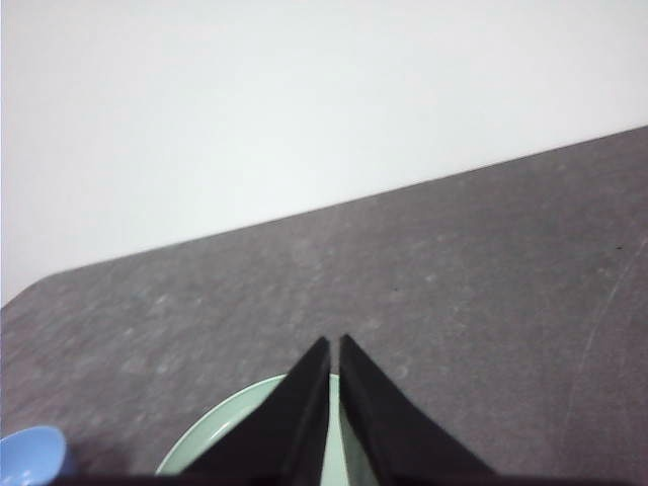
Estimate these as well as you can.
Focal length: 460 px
Q: If a hook dragged the blue bowl at pixel (34, 455) horizontally until it lined up with the picture's centre, would it move left or right?
A: right
Q: Would a person facing the camera need to reach to their left to get the blue bowl at pixel (34, 455)?
A: no
